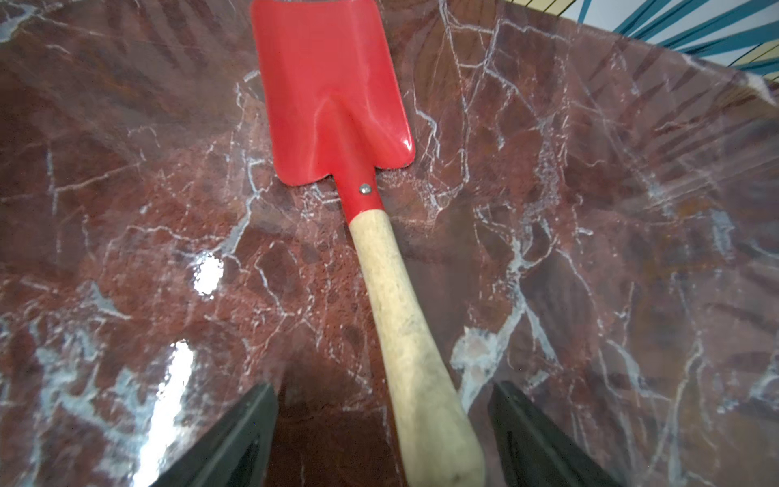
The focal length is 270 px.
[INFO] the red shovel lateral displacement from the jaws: left by 0.9 inches
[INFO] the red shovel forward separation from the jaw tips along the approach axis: 3.2 inches
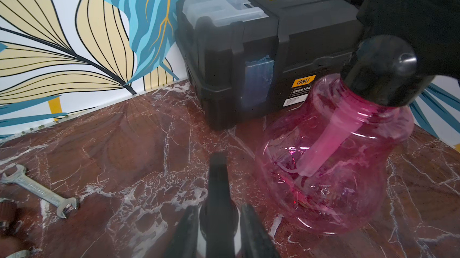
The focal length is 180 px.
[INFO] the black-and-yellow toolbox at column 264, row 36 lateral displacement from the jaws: right by 2.5 inches
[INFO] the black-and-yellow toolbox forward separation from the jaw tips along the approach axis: 7.7 inches
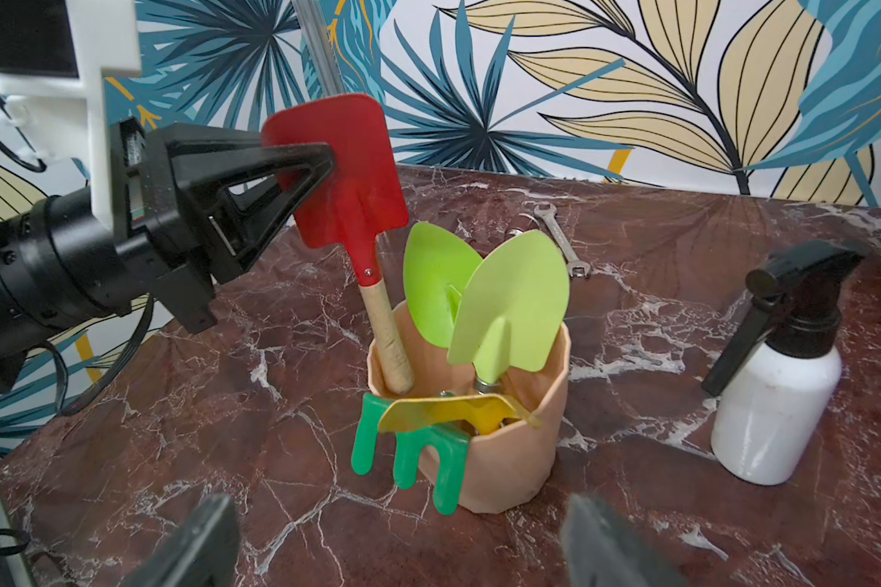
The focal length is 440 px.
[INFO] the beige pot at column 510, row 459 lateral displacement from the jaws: right by 2.6 inches
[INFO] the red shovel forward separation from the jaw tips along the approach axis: 7.4 inches
